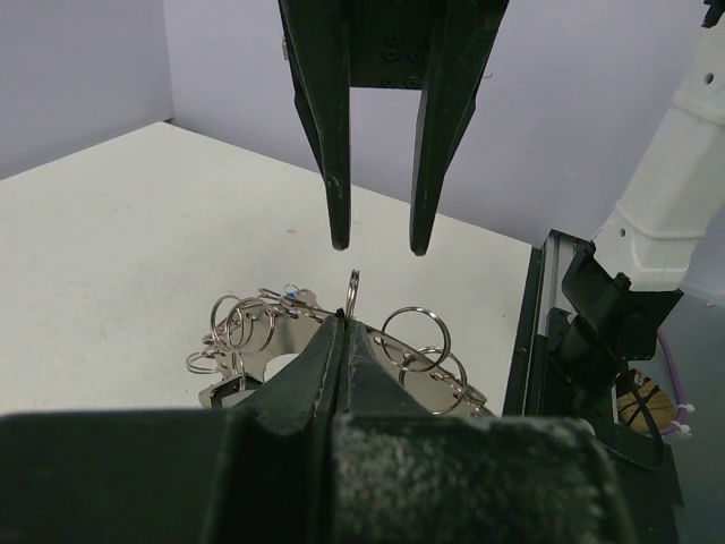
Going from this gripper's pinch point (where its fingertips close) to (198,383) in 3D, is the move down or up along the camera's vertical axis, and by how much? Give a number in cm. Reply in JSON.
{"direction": "down", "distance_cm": 7.8}

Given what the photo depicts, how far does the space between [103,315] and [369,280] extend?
293 mm

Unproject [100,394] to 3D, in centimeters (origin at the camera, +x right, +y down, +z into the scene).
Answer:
(-22.1, 10.0, 37.4)

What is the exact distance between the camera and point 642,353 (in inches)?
15.82

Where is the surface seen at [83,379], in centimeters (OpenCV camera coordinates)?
(-24.1, 8.9, 38.4)

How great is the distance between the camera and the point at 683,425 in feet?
1.443

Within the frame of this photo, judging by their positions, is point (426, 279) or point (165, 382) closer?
point (165, 382)

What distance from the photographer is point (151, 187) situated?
646mm

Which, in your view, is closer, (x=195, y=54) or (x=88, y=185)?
(x=88, y=185)

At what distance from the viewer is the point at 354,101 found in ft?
2.346

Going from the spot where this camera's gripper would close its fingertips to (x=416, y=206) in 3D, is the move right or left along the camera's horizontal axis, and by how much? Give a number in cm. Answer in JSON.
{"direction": "right", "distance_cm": 2.4}

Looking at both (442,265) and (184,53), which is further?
(184,53)

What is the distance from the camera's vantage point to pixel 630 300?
372mm

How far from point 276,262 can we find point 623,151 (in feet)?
1.634

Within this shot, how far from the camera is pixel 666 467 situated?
0.403 m

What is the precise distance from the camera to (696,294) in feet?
2.130

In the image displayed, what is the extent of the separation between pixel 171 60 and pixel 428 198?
84.0 cm

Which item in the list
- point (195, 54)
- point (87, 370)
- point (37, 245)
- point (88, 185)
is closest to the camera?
point (87, 370)

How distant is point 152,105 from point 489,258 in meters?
0.666

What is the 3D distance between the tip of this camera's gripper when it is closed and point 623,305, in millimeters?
320

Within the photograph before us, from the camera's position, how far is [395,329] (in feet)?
1.618

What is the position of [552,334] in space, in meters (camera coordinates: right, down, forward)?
(0.222, 0.067, 0.512)

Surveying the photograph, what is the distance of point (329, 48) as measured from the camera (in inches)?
5.27

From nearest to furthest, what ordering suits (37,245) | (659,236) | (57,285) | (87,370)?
1. (659,236)
2. (87,370)
3. (57,285)
4. (37,245)

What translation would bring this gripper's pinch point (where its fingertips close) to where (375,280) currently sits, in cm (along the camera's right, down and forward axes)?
(2.4, -1.3, 40.6)

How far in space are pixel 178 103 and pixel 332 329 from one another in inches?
34.42

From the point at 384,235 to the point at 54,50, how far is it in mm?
536
